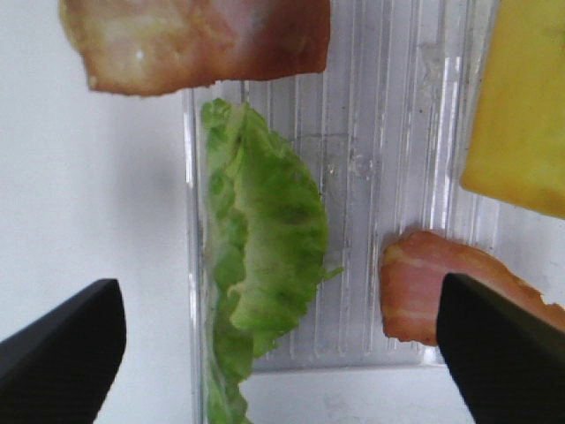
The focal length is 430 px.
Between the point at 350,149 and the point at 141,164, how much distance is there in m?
0.08

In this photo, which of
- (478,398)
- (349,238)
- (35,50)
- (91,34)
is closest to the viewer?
(91,34)

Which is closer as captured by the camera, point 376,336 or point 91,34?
point 91,34

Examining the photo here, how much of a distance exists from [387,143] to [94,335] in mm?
127

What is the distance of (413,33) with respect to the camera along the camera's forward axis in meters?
0.17

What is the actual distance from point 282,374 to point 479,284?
4.54 inches

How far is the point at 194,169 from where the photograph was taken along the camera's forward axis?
0.17 metres

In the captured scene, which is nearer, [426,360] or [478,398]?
[478,398]

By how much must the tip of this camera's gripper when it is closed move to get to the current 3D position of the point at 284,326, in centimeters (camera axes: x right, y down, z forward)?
(0.2, 2.4, 6.2)

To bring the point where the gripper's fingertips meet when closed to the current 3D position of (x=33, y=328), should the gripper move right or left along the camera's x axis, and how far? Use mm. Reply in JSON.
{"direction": "left", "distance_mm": 51}

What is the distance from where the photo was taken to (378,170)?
0.591ft

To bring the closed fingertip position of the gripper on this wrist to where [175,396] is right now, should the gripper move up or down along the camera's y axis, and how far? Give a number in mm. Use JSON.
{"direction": "down", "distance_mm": 58}

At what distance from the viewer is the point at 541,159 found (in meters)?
0.15

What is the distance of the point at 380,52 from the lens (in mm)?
170

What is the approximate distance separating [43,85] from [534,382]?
0.566ft

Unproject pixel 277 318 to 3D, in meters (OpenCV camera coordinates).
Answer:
(-0.001, 0.052, 0.181)

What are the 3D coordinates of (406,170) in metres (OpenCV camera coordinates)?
(0.052, -0.009, 0.181)

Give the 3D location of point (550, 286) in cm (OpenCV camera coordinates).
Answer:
(12.3, 4.3, 20.0)

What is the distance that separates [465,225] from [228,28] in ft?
0.42

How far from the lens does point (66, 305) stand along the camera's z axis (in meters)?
0.10

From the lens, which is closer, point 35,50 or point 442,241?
point 35,50

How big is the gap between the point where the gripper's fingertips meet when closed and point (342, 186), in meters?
0.07

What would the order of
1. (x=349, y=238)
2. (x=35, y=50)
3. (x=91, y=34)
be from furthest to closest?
(x=349, y=238) → (x=35, y=50) → (x=91, y=34)

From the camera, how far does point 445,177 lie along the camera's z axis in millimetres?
184

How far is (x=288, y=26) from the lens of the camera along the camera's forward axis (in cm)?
16.0

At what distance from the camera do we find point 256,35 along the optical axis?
160 mm

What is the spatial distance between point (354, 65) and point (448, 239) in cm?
8.4
